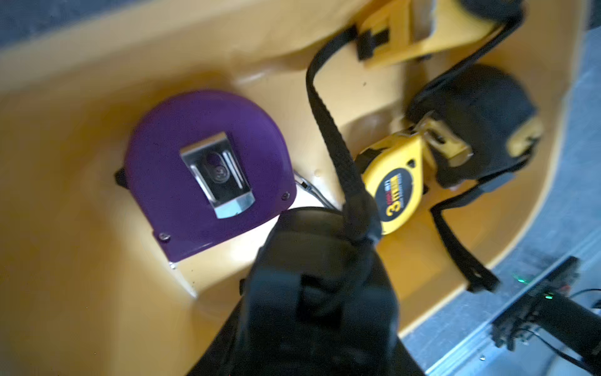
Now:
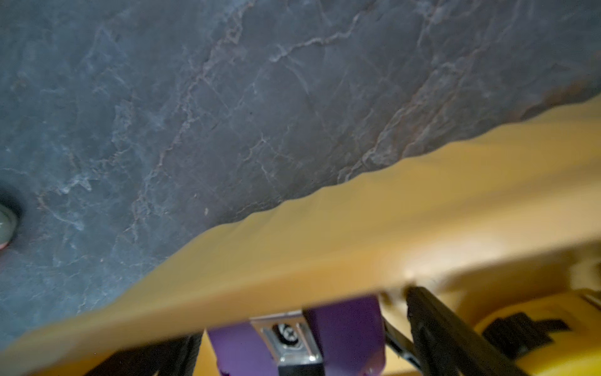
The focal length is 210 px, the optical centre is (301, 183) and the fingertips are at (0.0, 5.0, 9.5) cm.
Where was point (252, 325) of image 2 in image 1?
[183, 161]
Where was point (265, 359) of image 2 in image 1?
[202, 207]
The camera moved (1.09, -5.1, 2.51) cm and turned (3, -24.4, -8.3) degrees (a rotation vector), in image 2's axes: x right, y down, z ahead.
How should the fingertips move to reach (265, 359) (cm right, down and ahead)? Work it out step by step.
Match in image 1: (202, 207)
Lens distortion: small
Without the rotation = (202, 207) rotated by (-3, 24.4, 8.3) degrees = (295, 208)
Disparity in y = 208 - 359 = -151 px
Pixels from centre = 208 - 183 = 25 px
Depth = (focal length * move down - pixels from centre * move ahead) / disparity = (210 * (-5.1) - 25 * 2.51) / (-151) = (-1071 - 62.75) / (-151) = -1133.75 / (-151) = 7.5 cm
Right of the camera ≈ -1.3 cm
Down from the camera ≈ 5.9 cm
Offset = (right, down, depth) - fingertips = (-1.3, 5.9, 7.5) - (0.0, 5.0, 9.5) = (-1.3, 0.9, -2.0) cm
If I closed now, would that point be between the fingertips? yes
